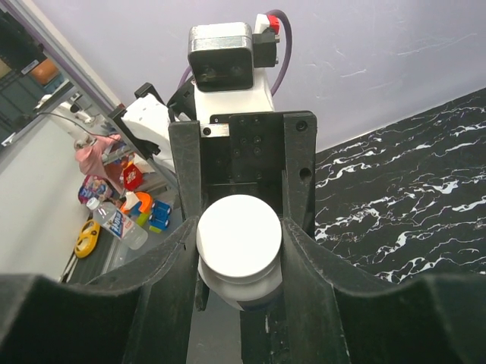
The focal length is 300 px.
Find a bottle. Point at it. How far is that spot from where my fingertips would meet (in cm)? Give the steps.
Where the fingertips would meet: at (240, 224), depth: about 14.9 cm
Bottle: at (107, 215), depth: about 80.5 cm
Ahead = object depth - fingertip depth = 80.5 - 14.9 = 65.6 cm
Right of the fingertips: about -36.7 cm
Down from the fingertips: about 6.4 cm
Straight-line distance = sqrt(ahead^2 + right^2 + down^2) = sqrt(65.6^2 + (-36.7)^2 + 6.4^2) = 75.4 cm
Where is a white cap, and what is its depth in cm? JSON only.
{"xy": [93, 202], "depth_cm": 80.9}
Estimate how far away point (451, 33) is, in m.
0.647
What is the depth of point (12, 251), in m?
2.037
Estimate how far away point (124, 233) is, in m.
0.844
